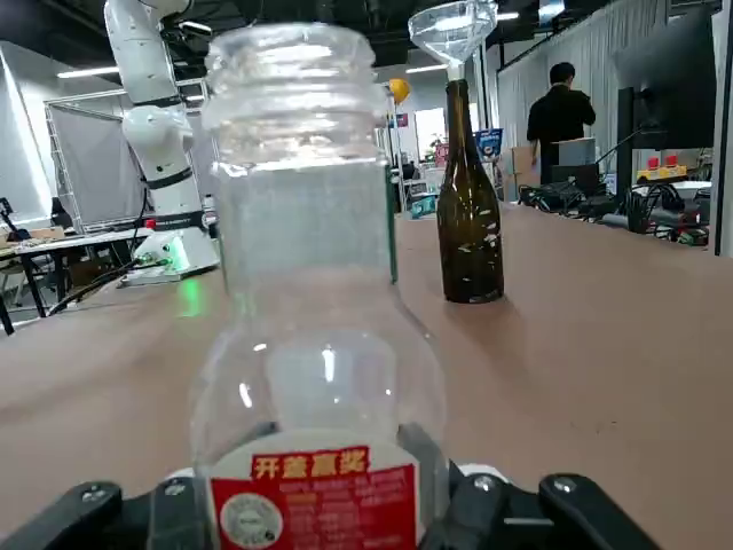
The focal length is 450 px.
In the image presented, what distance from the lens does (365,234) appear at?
0.364 ft

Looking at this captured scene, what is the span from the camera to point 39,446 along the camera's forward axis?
1.286 feet

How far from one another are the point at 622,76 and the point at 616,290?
1078 millimetres

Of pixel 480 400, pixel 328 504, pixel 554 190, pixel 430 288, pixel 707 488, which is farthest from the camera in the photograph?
pixel 554 190

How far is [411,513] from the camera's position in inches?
3.94

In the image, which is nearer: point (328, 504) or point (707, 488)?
point (328, 504)

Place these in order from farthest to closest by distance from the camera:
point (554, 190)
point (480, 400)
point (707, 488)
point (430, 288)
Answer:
point (554, 190), point (430, 288), point (480, 400), point (707, 488)

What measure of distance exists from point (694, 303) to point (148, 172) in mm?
1061

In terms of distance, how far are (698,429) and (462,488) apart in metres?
0.282

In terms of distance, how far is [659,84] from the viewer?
47.08 inches

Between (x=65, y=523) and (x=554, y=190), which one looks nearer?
(x=65, y=523)

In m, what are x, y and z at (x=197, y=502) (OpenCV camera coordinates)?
(-0.040, 0.053, 0.103)

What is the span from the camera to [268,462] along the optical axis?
9.5 centimetres

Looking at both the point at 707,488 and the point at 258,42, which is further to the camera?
the point at 707,488

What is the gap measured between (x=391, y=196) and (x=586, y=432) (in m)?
0.281

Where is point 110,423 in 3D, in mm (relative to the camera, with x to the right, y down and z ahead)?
(-244, 139, 417)

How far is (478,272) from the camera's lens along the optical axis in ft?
1.979

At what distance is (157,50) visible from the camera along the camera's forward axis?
38.02 inches

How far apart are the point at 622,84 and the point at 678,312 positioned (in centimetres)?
114.1

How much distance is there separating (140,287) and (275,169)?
106.5 cm

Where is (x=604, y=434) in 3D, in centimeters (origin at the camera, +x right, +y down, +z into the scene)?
(16.6, 11.1, 30.9)

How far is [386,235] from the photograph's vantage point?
0.114m

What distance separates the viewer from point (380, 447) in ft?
0.320
